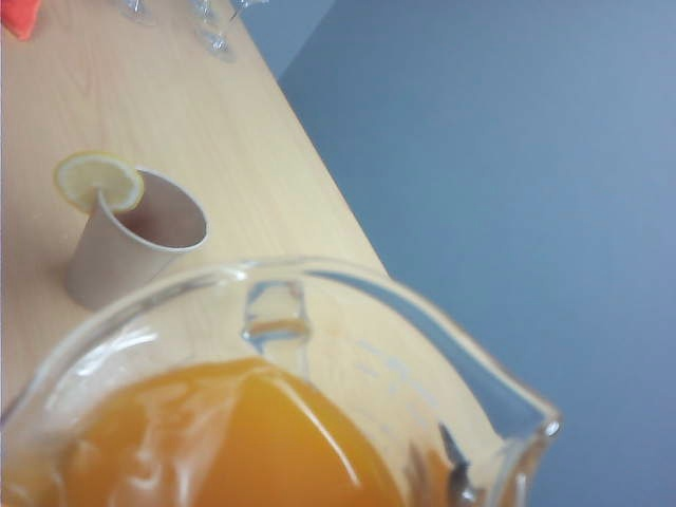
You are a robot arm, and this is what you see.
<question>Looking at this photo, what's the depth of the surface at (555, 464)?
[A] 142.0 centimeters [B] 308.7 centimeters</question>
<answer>[A] 142.0 centimeters</answer>
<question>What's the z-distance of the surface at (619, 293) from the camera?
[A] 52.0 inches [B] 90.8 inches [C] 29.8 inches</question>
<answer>[A] 52.0 inches</answer>
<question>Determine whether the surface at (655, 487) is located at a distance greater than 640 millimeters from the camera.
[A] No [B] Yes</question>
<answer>[B] Yes</answer>
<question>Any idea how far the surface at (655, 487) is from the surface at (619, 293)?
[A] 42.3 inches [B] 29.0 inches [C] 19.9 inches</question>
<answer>[C] 19.9 inches</answer>
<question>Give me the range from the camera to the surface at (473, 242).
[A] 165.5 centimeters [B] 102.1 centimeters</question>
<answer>[A] 165.5 centimeters</answer>
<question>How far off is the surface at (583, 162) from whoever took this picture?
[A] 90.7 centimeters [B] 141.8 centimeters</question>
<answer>[B] 141.8 centimeters</answer>
